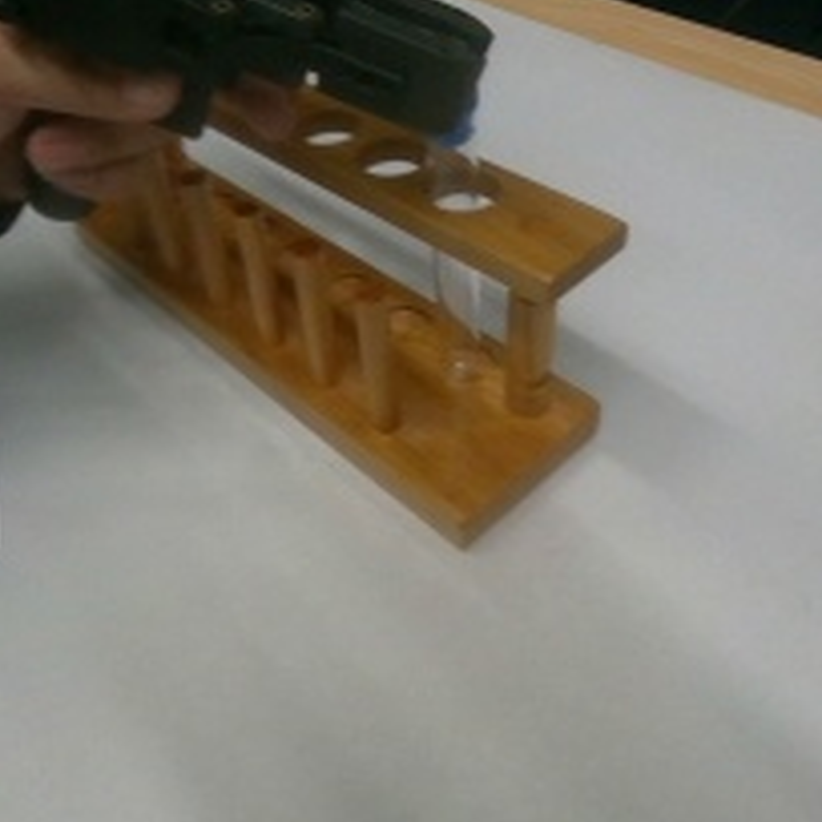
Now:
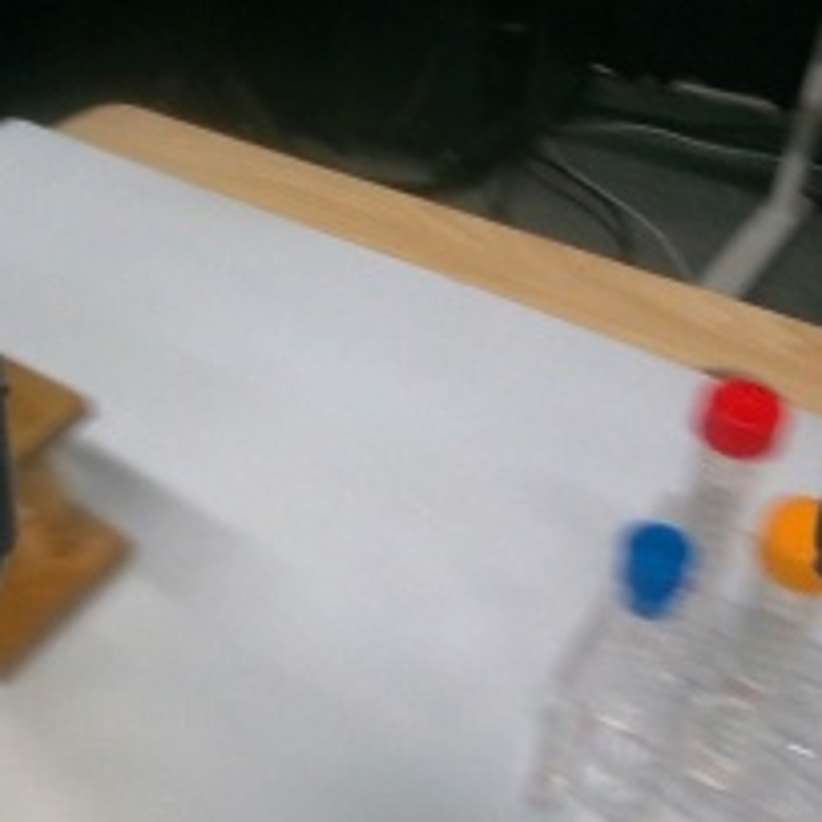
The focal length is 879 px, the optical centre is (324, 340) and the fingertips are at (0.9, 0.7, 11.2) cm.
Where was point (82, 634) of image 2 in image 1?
[549, 506]
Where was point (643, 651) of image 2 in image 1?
out of view
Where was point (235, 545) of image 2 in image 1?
[709, 431]
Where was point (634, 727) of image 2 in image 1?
out of view
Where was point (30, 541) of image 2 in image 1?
[491, 394]
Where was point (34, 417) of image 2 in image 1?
[571, 243]
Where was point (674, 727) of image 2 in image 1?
out of view
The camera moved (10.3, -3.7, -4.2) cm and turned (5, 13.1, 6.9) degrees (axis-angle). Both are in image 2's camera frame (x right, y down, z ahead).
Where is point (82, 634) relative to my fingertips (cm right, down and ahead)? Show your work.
Same point in image 1: (549, 506)
Lens distortion: small
With the camera's turn undone = (549, 506) rotated by (-5, -13.1, -6.9) degrees = (368, 564)
Disparity in x = 368 − 82 = 286 px
Pixels from centre = 368 − 324 = 44 px
Depth = (focal length × move right − pixels from centre × move ahead) / disparity = (879 × 10.3 − 44 × (-4.2)) / 286 = (9053.7 − (-184.8)) / 286 = 9238.5 / 286 = 32.3 cm
Right of the camera = (x − centre x) × depth / focal length = (82 − 324) × 32.3 / 879 = -8.9 cm
Down from the camera = (y − centre y) × depth / focal length = (634 − 340) × 32.3 / 879 = 10.8 cm
Offset = (right, down, depth) − fingertips = (-8.9, 10.8, 32.3) − (0.9, 0.7, 11.2) = (-9.8, 10.1, 21.1) cm
Would the fingertips close on that exact spot? no
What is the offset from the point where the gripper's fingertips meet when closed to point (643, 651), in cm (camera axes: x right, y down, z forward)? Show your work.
Same point in image 1: out of view, so can't triangulate
Depth ≈ 22.8 cm
Right of the camera = (x − centre x) × depth / focal length = (643 − 324) × 22.8 / 879 = 8.3 cm
Down from the camera = (y − centre y) × depth / focal length = (651 − 340) × 22.8 / 879 = 8.1 cm
Offset = (right, down, depth) − fingertips = (8.3, 8.1, 22.8) − (0.9, 0.7, 11.2) = (7.4, 7.4, 11.6) cm
Would the fingertips close on that exact spot? no
